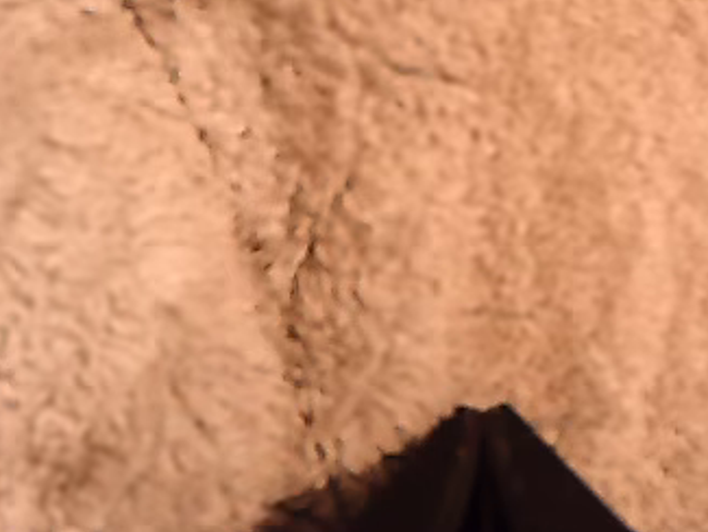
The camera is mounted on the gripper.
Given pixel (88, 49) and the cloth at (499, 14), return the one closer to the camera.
pixel (88, 49)
